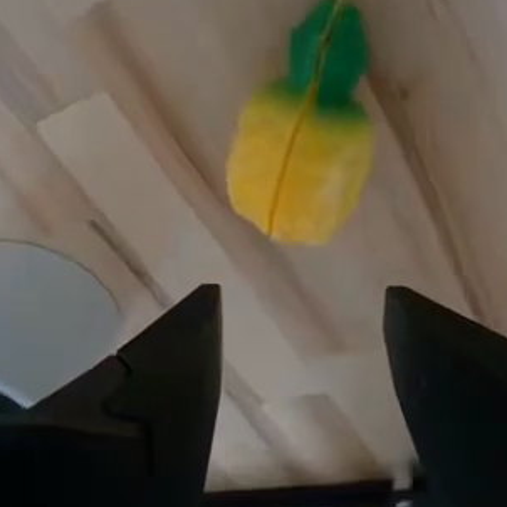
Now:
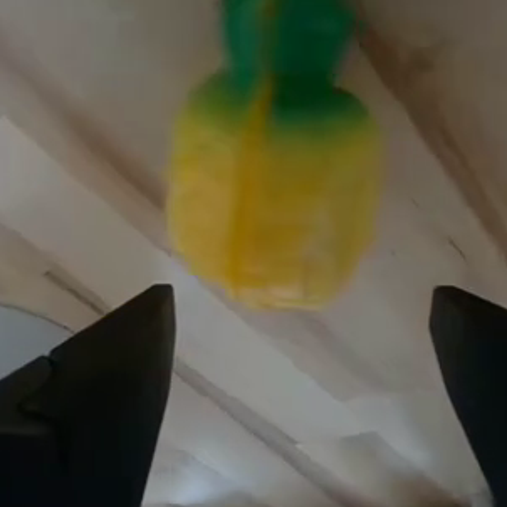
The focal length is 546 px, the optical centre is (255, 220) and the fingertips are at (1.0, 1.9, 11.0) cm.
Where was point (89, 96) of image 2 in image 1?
[176, 84]
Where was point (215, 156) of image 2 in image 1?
[275, 129]
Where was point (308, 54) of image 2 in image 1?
[341, 74]
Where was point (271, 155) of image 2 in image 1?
[308, 137]
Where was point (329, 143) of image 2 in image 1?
[344, 135]
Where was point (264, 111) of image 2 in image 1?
[310, 105]
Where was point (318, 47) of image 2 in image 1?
[347, 71]
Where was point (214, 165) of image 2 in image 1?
[272, 135]
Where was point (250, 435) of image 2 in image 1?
[224, 392]
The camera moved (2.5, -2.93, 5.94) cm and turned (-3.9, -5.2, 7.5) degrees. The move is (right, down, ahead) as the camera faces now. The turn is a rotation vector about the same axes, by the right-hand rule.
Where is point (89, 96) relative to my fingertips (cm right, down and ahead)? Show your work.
Match in image 1: (176, 84)
Lens distortion: small
Corrected for the turn = (176, 84) rotated by (3.9, 5.2, -7.5) degrees = (205, 54)
Parallax in x = 205 - 89 = 116 px
Pixels from centre = 205 - 255 = -50 px
Depth = (focal length · move right - pixels from centre · move ahead) / parallax = (546 · 2.5 - (-50) · 5.94) / 116 = (1365 - (-297)) / 116 = 1662 / 116 = 14.3 cm
Right of the camera = (x - centre x) · depth / focal length = (89 - 255) · 14.3 / 546 = -4.3 cm
Down from the camera = (y - centre y) · depth / focal length = (96 - 220) · 14.3 / 546 = -3.2 cm
From the fingertips = (right, down, depth) - fingertips = (-4.3, -3.2, 14.3) - (1.0, 1.9, 11.0) = (-5.3, -5.1, 3.3) cm
Between the fingers? no
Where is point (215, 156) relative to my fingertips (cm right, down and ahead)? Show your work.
Match in image 1: (275, 129)
Lens distortion: small
Corrected for the turn = (275, 129) rotated by (3.9, 5.2, -7.5) degrees = (311, 84)
Parallax in x = 311 - 215 = 96 px
Pixels from centre = 311 - 255 = 56 px
Depth = (focal length · move right - pixels from centre · move ahead) / parallax = (546 · 2.5 - 56 · 5.94) / 96 = (1365 - 332.64) / 96 = 1032.36 / 96 = 10.8 cm
Right of the camera = (x - centre x) · depth / focal length = (215 - 255) · 10.8 / 546 = -0.8 cm
Down from the camera = (y - centre y) · depth / focal length = (156 - 220) · 10.8 / 546 = -1.3 cm
From the fingertips = (right, down, depth) - fingertips = (-0.8, -1.3, 10.8) - (1.0, 1.9, 11.0) = (-1.8, -3.2, -0.2) cm
Between the fingers? no
